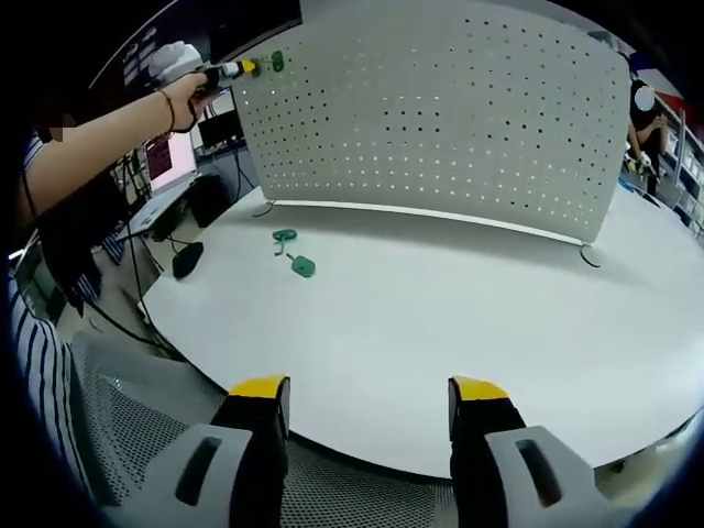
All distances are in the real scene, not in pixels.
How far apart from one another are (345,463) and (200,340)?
0.25m

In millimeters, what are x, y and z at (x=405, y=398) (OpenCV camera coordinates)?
(36, 117, 187)

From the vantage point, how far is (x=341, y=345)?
236 mm

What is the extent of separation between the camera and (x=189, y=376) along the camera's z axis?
219 millimetres

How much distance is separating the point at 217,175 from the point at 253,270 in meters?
2.43

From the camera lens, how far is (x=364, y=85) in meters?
0.27

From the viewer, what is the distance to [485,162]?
0.948 feet

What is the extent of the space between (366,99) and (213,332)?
405mm

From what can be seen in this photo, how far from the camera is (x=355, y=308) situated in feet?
0.88

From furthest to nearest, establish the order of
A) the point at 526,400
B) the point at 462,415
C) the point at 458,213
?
1. the point at 458,213
2. the point at 526,400
3. the point at 462,415

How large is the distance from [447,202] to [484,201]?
0.07 m

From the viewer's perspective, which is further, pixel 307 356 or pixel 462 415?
pixel 307 356

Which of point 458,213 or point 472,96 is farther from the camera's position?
point 458,213

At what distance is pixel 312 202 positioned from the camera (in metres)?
0.48

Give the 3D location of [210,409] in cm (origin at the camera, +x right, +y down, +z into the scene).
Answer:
(-18.5, 16.6, 19.3)

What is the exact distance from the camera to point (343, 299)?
281mm

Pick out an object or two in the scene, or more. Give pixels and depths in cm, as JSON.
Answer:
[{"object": "white table", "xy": [462, 319], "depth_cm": 23.9}, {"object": "dark mouse", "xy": [187, 257], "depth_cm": 37.6}]

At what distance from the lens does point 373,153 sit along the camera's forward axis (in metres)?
0.35
